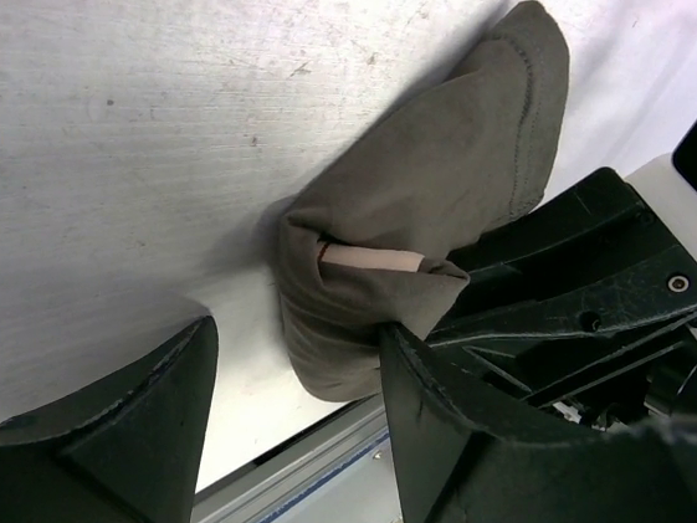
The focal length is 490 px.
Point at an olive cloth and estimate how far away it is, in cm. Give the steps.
Position in the image: (459, 163)
Edges: (288, 352), (560, 32)
Size in the image = √((560 - 288)² + (352 - 32)²) = 420 px
Actual size ≈ 14.1 cm
Depth = focal length · actual size / size in the image = 490 · 14.1 / 420 = 16.4 cm
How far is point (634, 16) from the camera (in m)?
0.226
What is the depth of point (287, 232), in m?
0.143
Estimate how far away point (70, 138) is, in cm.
9.0
